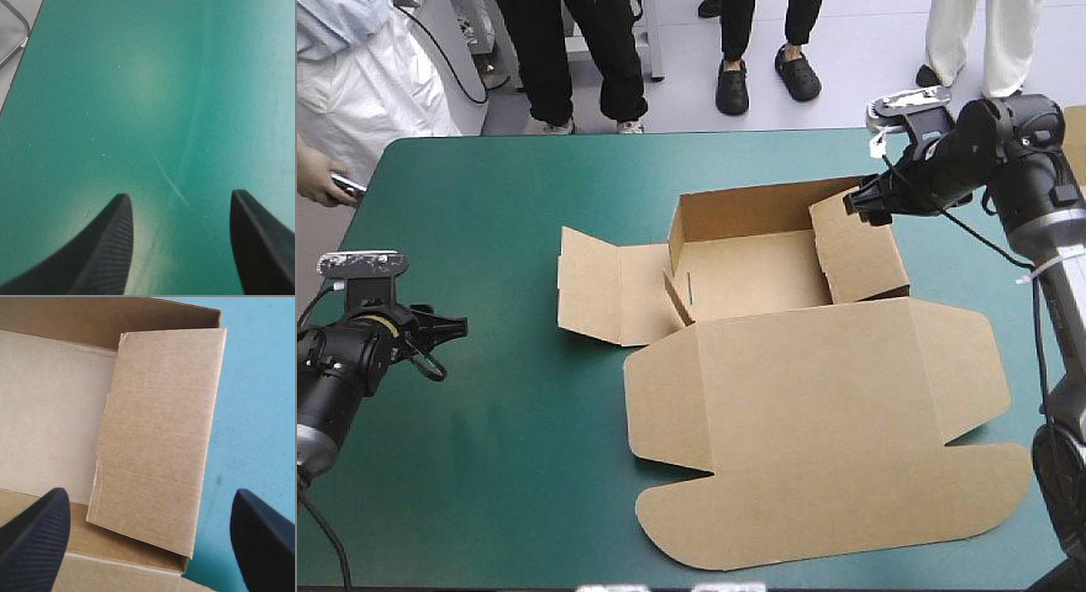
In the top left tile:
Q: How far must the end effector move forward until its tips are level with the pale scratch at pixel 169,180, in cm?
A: Close to 12.7 centimeters.
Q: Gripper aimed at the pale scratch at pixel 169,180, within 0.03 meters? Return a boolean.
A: false
